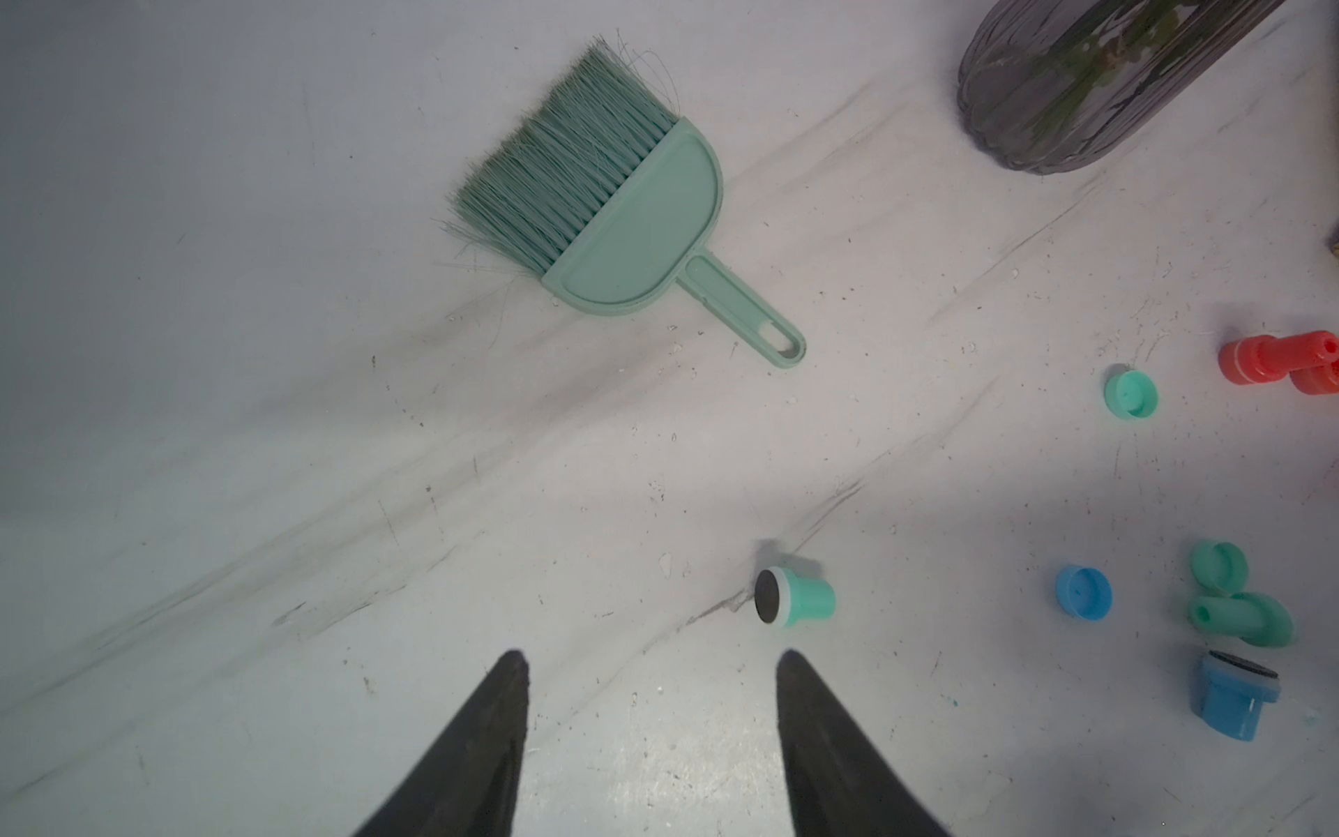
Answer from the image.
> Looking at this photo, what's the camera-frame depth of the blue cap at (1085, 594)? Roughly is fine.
About 26 centimeters from the camera.
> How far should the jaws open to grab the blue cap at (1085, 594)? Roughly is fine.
Close to 3 centimeters.
